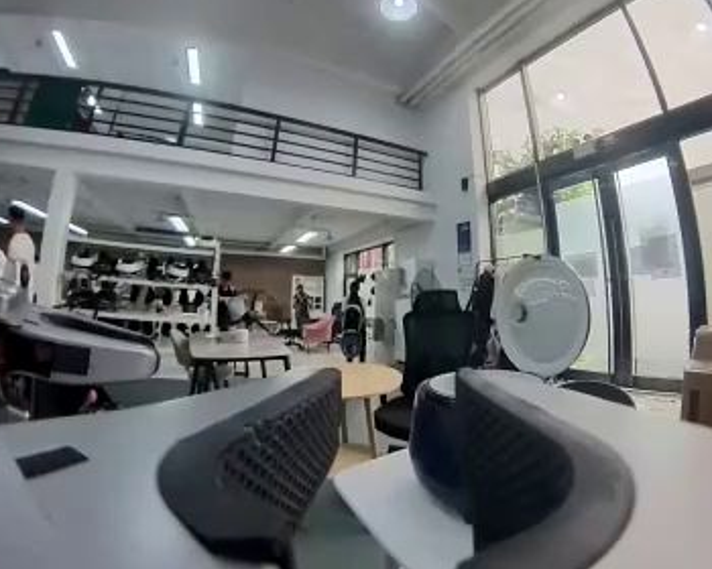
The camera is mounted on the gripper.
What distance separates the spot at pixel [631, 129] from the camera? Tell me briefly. Roughly 2.47 m.
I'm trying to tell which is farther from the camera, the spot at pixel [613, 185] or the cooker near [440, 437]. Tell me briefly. The spot at pixel [613, 185], by depth.
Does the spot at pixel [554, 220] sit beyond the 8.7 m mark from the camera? No.
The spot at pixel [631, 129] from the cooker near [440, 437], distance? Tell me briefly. Straight line: 4.14 m.
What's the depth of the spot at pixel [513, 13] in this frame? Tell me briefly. 3.09 m or so.
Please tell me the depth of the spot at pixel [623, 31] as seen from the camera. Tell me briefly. 2.26 m from the camera.
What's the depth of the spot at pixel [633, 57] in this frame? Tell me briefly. About 2.25 m.
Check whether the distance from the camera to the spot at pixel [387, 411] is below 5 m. Yes.
